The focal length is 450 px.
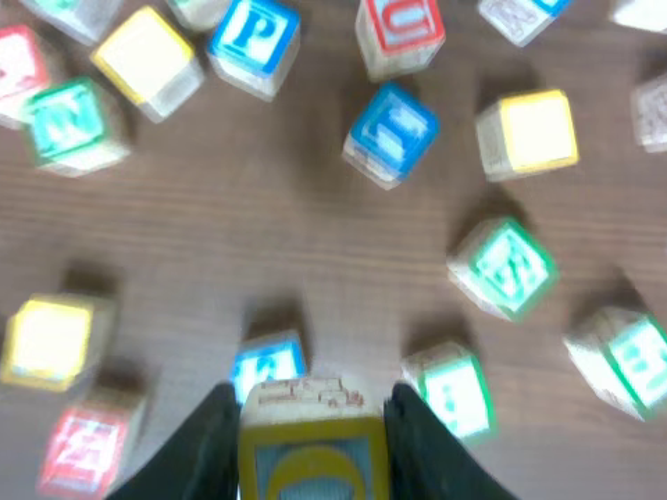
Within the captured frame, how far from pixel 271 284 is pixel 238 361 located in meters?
0.045

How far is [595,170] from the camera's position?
9.44 inches

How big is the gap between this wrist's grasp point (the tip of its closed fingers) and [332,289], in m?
0.136

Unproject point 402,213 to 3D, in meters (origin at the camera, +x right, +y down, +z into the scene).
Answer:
(0.034, -0.019, 0.232)

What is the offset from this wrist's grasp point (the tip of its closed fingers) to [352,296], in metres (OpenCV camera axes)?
(0.016, -0.010, 0.136)

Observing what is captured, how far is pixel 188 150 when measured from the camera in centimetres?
22.3

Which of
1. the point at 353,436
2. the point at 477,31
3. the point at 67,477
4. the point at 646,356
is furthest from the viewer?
the point at 477,31

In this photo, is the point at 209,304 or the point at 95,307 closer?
the point at 95,307

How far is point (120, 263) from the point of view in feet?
0.726

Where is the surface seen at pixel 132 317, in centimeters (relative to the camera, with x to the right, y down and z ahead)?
(-10.2, 3.4, 22.2)

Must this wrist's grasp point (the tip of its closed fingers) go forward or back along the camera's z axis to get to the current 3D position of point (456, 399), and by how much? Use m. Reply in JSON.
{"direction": "forward", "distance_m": 0.112}

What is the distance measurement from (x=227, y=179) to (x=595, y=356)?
0.643 ft

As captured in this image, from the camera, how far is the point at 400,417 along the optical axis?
0.261 feet

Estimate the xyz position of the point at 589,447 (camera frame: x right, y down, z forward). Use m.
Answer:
(0.133, 0.103, 0.242)

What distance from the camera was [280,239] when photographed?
0.228 meters

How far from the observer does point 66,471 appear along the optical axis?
0.191 metres

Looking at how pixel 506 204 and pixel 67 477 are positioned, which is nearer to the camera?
pixel 67 477

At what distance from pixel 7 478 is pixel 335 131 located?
0.244 metres

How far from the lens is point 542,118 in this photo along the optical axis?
206mm

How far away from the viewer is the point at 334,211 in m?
0.230

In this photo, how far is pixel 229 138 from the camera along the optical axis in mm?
225

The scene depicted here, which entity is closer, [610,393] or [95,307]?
[95,307]

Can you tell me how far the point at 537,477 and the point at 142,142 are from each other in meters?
0.266

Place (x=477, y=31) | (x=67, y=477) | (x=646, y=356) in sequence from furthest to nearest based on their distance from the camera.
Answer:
(x=477, y=31) > (x=646, y=356) > (x=67, y=477)

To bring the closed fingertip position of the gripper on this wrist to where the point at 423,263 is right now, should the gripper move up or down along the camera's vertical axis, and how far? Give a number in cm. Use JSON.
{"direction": "up", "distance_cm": 2.7}

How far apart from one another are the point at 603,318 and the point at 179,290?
0.697 ft
